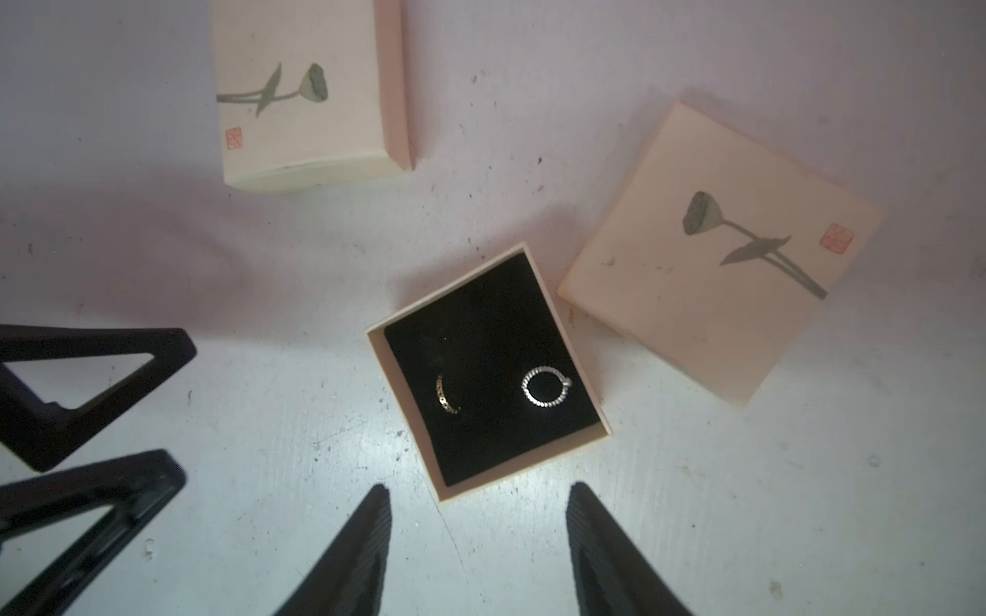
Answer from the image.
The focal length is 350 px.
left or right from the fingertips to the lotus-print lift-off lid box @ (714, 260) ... right
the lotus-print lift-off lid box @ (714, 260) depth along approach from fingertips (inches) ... 3
